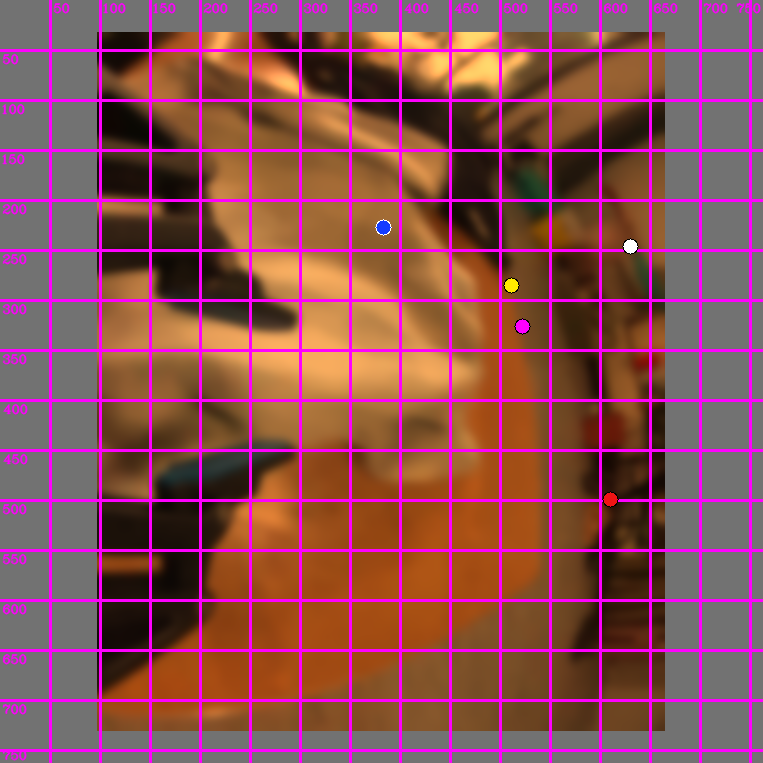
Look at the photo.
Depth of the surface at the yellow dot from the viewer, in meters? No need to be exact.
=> approximately 1.5m
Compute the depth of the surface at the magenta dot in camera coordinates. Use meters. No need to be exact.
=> approximately 1.5m
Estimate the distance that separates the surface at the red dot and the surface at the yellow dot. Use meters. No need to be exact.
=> approximately 1.5m
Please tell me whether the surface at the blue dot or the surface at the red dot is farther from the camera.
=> the surface at the red dot
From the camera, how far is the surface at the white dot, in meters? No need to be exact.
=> approximately 1.8m
